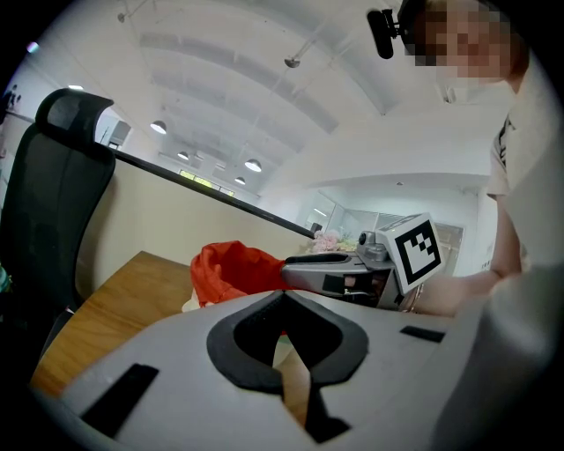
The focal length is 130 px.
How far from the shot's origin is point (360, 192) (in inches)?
137.32

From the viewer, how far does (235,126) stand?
11.119 ft

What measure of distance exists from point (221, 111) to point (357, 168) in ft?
12.651

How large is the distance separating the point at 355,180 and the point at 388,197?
1.685 meters

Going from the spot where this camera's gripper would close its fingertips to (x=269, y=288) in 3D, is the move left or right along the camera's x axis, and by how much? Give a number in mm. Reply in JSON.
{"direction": "left", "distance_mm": 35}

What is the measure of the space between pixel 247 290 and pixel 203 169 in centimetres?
625.1

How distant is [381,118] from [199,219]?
10.017ft

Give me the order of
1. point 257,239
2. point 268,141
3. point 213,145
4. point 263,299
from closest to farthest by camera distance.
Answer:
point 263,299 → point 257,239 → point 268,141 → point 213,145

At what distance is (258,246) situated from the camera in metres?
0.513

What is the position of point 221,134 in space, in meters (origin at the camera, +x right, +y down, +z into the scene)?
(-2.079, -3.111, 3.797)

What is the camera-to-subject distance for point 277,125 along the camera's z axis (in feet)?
10.247

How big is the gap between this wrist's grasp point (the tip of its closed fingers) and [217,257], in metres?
0.128

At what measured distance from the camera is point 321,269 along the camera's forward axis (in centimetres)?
13.8

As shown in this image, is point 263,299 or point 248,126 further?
point 248,126

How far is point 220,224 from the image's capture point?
0.440 metres

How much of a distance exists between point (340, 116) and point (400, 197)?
235.9 cm

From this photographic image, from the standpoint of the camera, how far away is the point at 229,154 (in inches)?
192.57

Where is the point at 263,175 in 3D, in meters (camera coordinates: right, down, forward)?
(-0.774, -2.068, 5.338)

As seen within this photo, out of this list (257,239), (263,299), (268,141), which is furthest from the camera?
(268,141)

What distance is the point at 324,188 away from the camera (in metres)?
3.783

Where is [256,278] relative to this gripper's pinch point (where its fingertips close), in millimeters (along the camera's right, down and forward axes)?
(-61, 59, 153)

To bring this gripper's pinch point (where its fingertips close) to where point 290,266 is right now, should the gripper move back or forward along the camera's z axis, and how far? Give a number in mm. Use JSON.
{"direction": "forward", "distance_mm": 44}

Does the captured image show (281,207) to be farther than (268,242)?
Yes

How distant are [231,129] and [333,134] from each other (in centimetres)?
310.4

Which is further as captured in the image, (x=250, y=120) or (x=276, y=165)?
(x=276, y=165)

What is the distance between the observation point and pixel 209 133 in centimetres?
380.9

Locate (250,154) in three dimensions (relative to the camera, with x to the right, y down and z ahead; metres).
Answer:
(-1.179, -2.626, 4.534)
